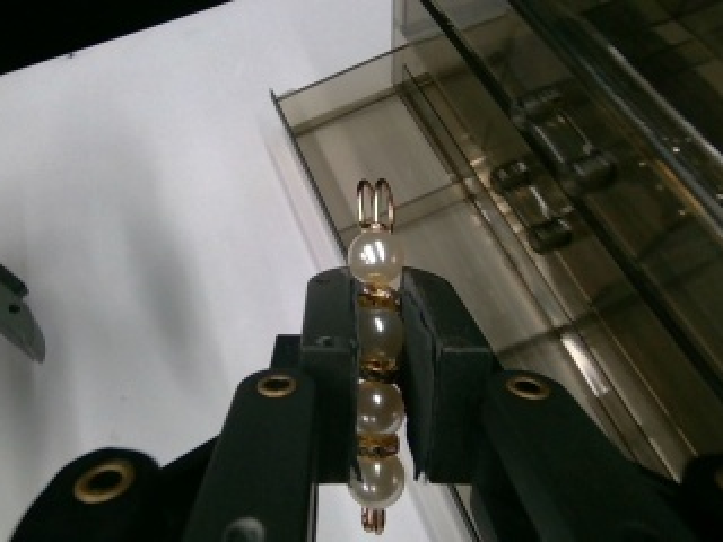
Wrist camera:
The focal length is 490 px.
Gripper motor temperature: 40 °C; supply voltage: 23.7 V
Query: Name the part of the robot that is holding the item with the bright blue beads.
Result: The gripper's fingers, but the beads are pearly white.
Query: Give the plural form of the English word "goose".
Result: The plural of "goose" is "geese".
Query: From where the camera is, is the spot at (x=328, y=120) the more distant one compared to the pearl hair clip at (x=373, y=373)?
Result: Yes.
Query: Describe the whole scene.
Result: A black two-fingered gripper holds a slim item decorated with a row of pearly beads and gold-coloured accents. Behind it, a see-through container with a smoky tint and an open drawer rests on a white surface.
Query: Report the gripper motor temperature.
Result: The gripper motor temperature is 40 °C.
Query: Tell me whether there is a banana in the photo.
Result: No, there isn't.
